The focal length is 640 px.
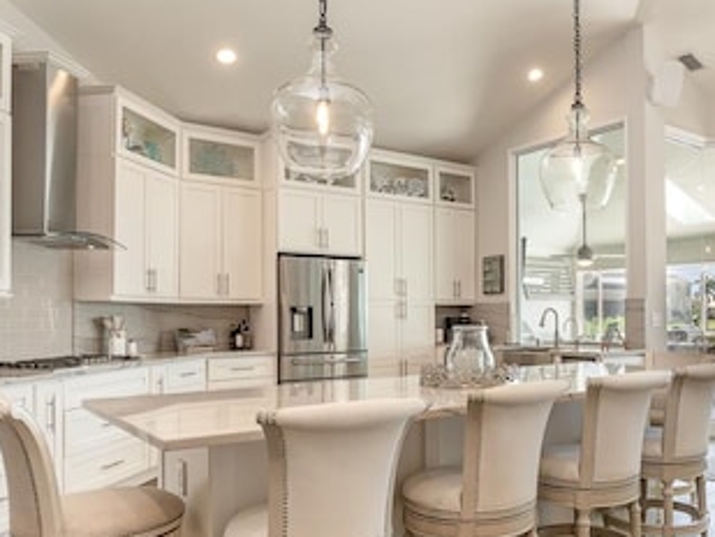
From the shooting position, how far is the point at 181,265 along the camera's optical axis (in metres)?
5.30

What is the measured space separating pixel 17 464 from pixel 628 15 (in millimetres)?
4630

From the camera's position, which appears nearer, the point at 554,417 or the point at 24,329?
the point at 554,417

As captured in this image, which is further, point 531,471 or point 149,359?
point 149,359

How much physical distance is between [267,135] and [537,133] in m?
2.34

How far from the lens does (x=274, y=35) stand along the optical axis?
4.78m

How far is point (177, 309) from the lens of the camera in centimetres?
559

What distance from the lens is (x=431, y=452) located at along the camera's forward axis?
96.5 inches

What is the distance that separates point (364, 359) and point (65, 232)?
251cm

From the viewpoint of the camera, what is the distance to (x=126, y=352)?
4.87 meters

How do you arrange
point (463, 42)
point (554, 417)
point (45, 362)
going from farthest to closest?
point (463, 42)
point (45, 362)
point (554, 417)

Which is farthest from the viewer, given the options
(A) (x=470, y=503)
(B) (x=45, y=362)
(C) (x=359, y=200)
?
(C) (x=359, y=200)

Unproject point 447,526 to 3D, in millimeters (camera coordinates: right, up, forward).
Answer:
(302, -855, 2017)

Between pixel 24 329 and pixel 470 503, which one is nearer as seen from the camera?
pixel 470 503

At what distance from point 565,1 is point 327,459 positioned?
4055mm

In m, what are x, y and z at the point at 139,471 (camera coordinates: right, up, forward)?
(-1.46, -1.42, 4.59)

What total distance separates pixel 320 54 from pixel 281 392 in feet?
4.19

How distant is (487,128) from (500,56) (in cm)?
99

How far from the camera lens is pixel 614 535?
255 cm

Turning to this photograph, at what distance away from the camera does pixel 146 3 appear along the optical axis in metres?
4.49

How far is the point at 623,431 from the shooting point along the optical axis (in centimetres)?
228

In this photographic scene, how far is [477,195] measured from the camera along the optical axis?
6464 millimetres

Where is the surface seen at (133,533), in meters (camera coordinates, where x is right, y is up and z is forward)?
(-0.63, -0.77, 1.89)
